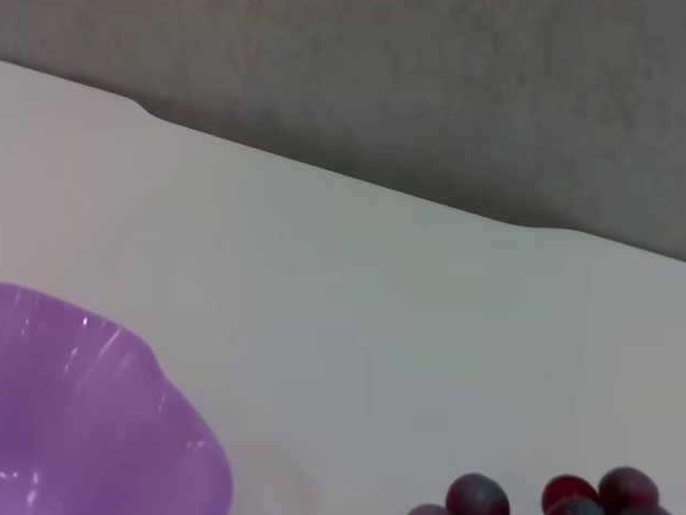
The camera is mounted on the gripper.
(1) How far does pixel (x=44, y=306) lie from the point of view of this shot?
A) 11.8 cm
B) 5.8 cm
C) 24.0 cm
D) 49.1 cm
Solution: C
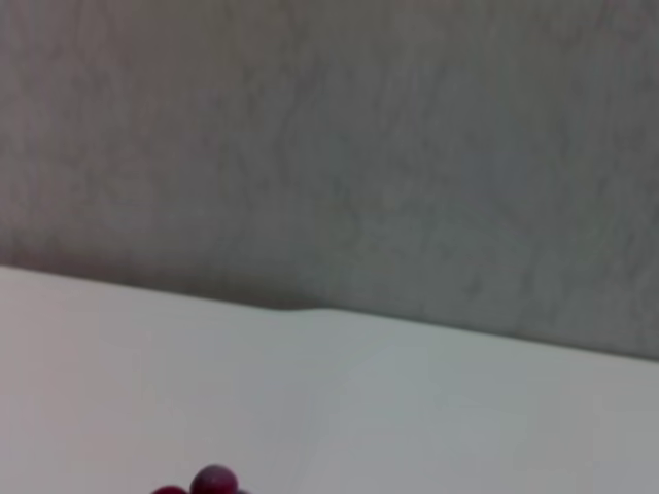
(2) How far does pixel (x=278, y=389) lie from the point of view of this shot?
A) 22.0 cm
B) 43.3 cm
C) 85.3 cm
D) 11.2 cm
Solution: B
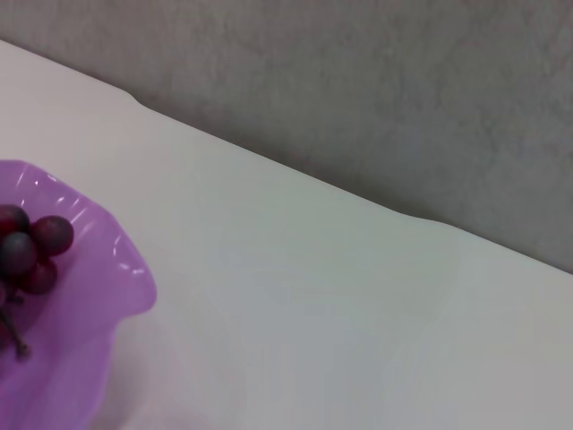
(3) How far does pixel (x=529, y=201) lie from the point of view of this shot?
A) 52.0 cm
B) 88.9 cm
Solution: A
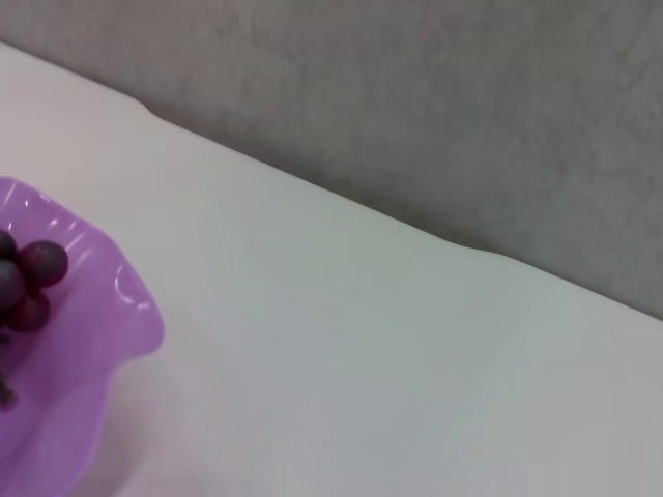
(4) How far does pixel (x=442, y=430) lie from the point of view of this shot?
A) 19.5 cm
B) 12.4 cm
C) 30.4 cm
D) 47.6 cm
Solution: C
